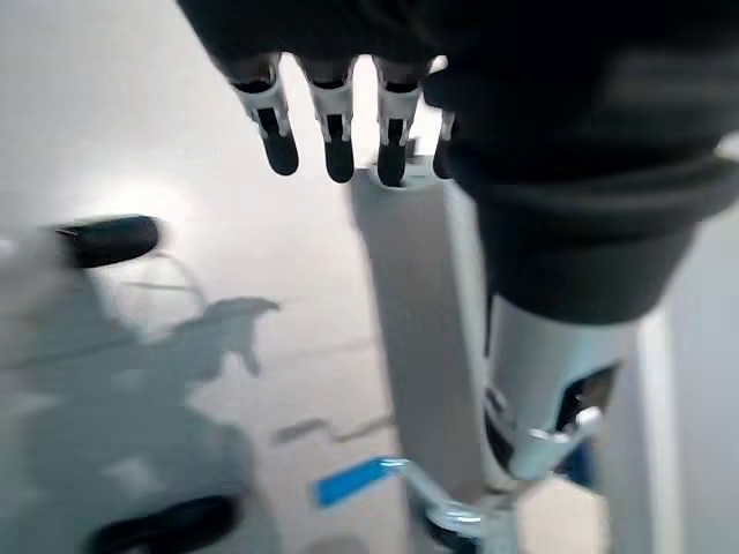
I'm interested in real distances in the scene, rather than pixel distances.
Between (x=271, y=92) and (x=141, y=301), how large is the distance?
0.552 metres

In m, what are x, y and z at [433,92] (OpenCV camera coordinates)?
(0.013, -0.049, 0.087)

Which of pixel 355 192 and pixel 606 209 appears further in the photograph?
pixel 355 192

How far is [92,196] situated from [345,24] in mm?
625

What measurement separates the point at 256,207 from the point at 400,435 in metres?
0.520

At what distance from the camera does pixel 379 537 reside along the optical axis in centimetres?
71.8

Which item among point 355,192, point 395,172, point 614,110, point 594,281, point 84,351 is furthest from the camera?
point 355,192

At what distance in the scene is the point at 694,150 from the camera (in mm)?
70

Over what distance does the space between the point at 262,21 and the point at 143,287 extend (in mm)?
596

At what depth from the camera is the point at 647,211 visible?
7.7 centimetres

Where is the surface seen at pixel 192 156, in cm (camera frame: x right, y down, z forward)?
(-29.7, -22.7, 58.1)

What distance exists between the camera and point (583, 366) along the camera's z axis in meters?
0.120

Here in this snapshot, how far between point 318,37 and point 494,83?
36 millimetres

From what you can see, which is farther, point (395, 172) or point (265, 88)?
point (395, 172)

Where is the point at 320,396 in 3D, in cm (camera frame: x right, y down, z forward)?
(-10.6, 18.4, 66.9)

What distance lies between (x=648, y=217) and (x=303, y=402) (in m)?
0.644

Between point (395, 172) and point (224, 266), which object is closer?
point (395, 172)

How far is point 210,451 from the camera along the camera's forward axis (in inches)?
23.43

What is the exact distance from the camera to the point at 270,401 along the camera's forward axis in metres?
0.633

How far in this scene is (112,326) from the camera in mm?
540

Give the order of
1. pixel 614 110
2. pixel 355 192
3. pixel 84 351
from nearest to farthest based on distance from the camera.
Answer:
pixel 614 110 < pixel 84 351 < pixel 355 192

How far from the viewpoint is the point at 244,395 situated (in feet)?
2.020

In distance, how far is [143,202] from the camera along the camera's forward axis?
55.4 cm
